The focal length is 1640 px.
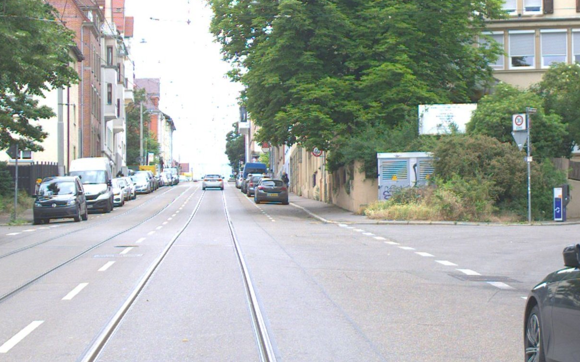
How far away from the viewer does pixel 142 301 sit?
19524mm

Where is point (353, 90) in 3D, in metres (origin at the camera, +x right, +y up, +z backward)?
(2.73, 3.89, -70.80)

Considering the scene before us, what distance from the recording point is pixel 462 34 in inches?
2963

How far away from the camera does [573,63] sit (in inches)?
2875

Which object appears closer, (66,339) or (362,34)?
(66,339)

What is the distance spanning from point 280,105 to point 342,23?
4.67m

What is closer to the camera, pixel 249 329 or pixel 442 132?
pixel 249 329

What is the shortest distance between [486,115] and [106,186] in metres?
19.1

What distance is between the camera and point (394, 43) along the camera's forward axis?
70604 millimetres

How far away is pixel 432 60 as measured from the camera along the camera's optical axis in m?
71.8

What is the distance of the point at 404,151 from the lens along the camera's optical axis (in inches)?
2581

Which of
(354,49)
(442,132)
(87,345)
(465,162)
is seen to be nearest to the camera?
(87,345)

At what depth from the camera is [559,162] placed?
66.0 meters

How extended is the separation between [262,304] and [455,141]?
4664 cm

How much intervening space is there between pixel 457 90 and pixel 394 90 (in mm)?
4120

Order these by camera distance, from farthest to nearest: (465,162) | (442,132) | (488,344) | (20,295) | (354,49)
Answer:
(354,49)
(442,132)
(465,162)
(20,295)
(488,344)

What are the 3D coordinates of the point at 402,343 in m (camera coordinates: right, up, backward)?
(1.04, -1.50, -15.25)

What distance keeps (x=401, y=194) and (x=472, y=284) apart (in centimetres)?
4134

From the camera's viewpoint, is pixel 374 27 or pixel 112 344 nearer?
pixel 112 344

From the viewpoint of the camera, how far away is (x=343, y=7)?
232ft

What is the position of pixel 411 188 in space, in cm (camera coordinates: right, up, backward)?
(465, -29, -6277)

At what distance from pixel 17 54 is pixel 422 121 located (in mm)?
18795

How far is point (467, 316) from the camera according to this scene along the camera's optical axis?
738 inches
